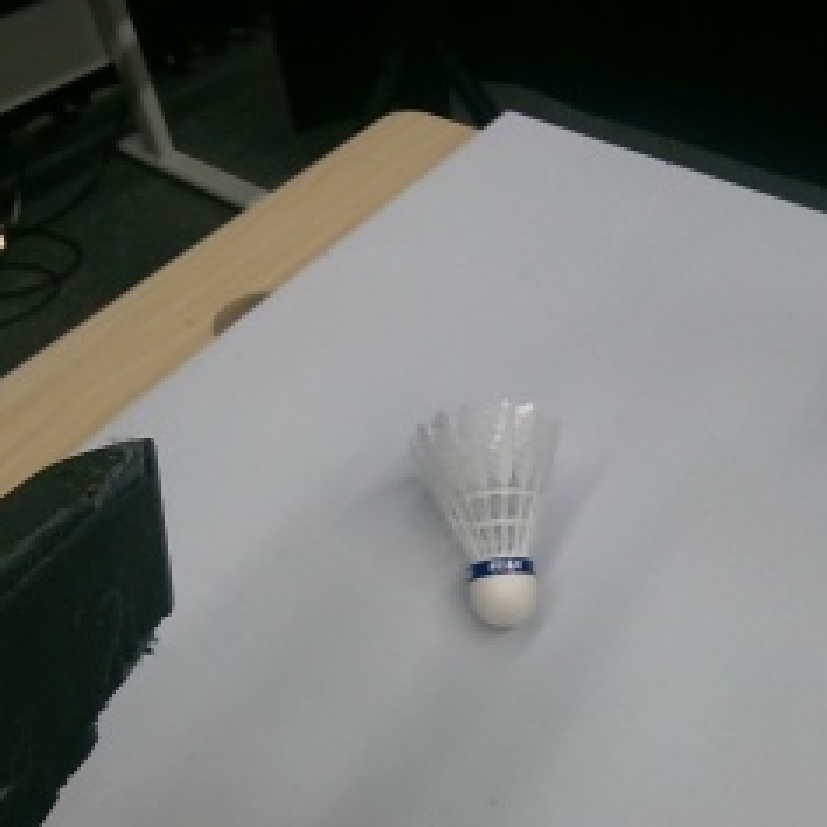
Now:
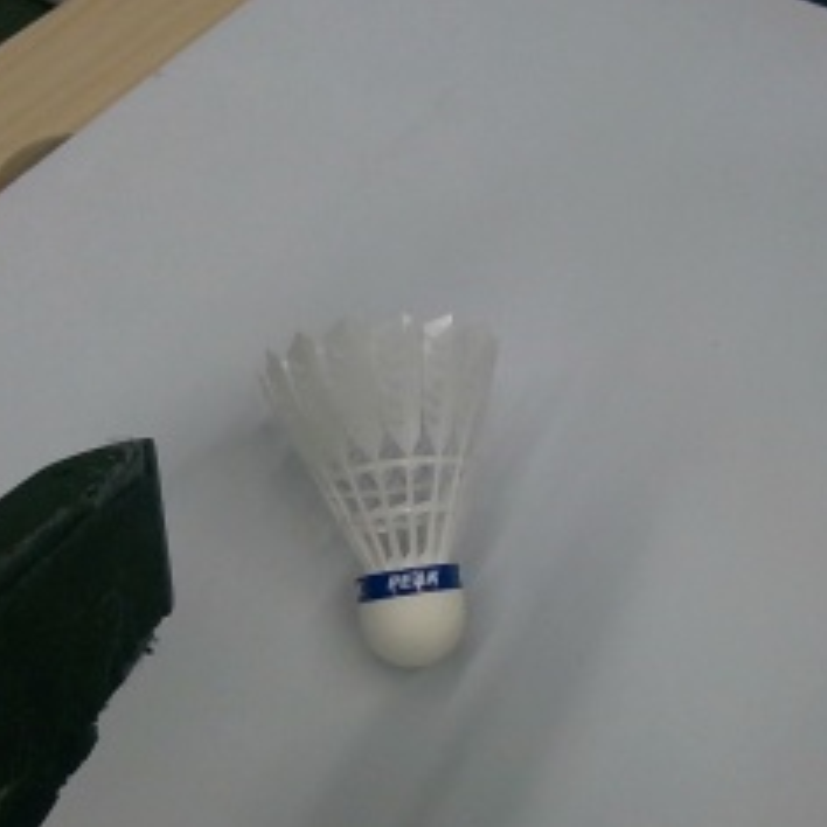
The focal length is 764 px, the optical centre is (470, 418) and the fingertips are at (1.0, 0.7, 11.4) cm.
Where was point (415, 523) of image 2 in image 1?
[506, 531]
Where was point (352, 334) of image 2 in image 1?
[472, 412]
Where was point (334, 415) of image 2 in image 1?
[459, 460]
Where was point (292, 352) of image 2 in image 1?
[435, 423]
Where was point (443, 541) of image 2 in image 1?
[524, 543]
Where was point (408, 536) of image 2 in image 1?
[501, 539]
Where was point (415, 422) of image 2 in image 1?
[508, 466]
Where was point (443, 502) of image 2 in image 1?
[524, 519]
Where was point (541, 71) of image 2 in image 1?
[597, 252]
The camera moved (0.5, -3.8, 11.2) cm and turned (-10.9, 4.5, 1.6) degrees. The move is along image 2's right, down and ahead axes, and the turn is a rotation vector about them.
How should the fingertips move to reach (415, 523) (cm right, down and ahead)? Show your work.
In image 1: (506, 531)
Lens distortion: small
Without the rotation = (506, 531) rotated by (10.9, -4.5, -1.6) degrees = (447, 385)
Parallax in y = 385 - 523 = -138 px
Pixels from centre = 385 - 418 = -33 px
Depth = (focal length * move down - pixels from centre * move ahead) / parallax = (764 * (-3.8) - (-33) * 11.2) / (-138) = (-2903.2 - (-369.6)) / (-138) = -2533.6 / (-138) = 18.4 cm
Right of the camera = (x - centre x) * depth / focal length = (415 - 470) * 18.4 / 764 = -1.3 cm
Down from the camera = (y - centre y) * depth / focal length = (523 - 418) * 18.4 / 764 = 2.5 cm
Offset = (right, down, depth) - fingertips = (-1.3, 2.5, 18.4) - (1.0, 0.7, 11.4) = (-2.3, 1.8, 7.0) cm
If I closed now, would that point be between the fingertips? no
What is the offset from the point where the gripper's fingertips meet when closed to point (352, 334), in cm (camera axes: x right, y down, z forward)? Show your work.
In image 1: (472, 412)
Lens distortion: small
Without the rotation = (472, 412) rotated by (10.9, -4.5, -1.6) degrees = (409, 265)
Parallax in y = 265 - 334 = -69 px
Pixels from centre = 265 - 418 = -153 px
Depth = (focal length * move down - pixels from centre * move ahead) / parallax = (764 * (-3.8) - (-153) * 11.2) / (-69) = (-2903.2 - (-1713.6)) / (-69) = -1189.6 / (-69) = 17.2 cm
Right of the camera = (x - centre x) * depth / focal length = (352 - 470) * 17.2 / 764 = -2.7 cm
Down from the camera = (y - centre y) * depth / focal length = (334 - 418) * 17.2 / 764 = -1.9 cm
Offset = (right, down, depth) - fingertips = (-2.7, -1.9, 17.2) - (1.0, 0.7, 11.4) = (-3.7, -2.6, 5.8) cm
If I closed now, would that point be between the fingertips? no
